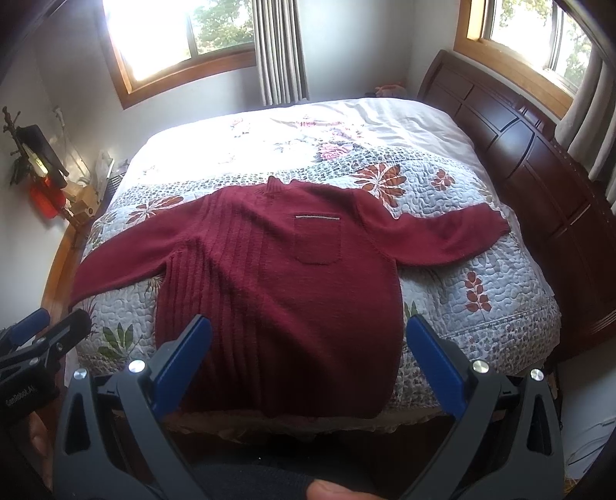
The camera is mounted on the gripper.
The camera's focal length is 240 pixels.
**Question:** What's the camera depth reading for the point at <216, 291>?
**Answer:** 37.1 cm.

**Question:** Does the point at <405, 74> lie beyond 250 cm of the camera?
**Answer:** No.

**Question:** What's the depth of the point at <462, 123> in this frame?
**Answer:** 91.6 cm.

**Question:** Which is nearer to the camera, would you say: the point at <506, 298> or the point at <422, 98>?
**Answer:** The point at <506, 298>.

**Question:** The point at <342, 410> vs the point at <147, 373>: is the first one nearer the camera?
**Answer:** No.

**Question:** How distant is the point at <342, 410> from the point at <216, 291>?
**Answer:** 31.3 cm.

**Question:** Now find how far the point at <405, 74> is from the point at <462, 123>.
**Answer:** 105.0 cm.

